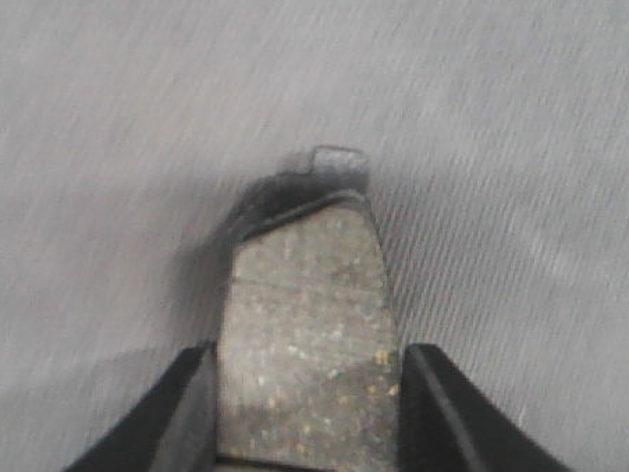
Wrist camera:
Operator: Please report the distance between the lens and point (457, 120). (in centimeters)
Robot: 13.9 cm
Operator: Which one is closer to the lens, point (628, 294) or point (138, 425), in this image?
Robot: Point (138, 425)
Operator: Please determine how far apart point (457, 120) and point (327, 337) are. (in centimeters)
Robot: 5.4 cm
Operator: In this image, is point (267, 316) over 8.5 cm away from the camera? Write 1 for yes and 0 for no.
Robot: 1
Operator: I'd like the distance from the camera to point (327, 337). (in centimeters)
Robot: 11.4 cm
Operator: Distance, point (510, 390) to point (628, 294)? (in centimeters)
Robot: 3.4 cm
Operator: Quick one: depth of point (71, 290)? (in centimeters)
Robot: 12.9 cm
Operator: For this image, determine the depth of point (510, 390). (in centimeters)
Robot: 15.4 cm
